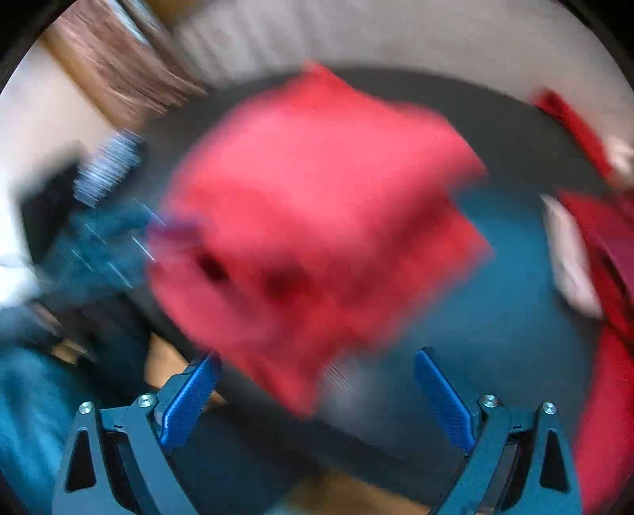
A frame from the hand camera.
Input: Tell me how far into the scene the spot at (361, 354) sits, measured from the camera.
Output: Approx. 156 mm
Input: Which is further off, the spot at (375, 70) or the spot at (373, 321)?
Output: The spot at (375, 70)
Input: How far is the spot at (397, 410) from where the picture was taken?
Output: Approx. 135 mm
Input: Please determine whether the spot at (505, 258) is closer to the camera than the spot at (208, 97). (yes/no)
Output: Yes
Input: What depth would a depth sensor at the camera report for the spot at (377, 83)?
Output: Approx. 277 mm
